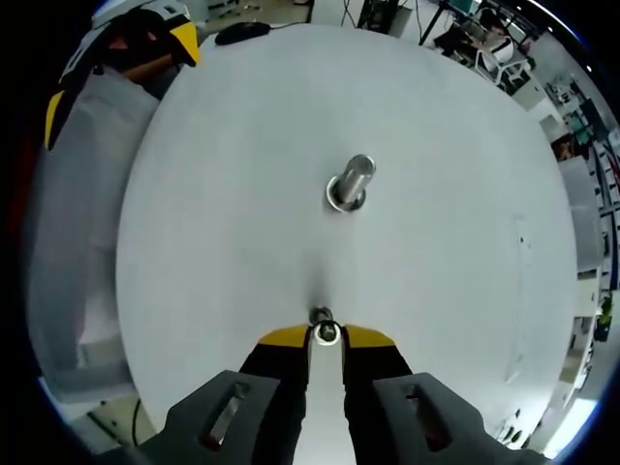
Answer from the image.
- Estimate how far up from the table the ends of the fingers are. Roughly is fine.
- The drop is 5cm.
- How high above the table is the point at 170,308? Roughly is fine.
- Its height is 0cm.
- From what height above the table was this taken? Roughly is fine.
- The camera is at 18cm.
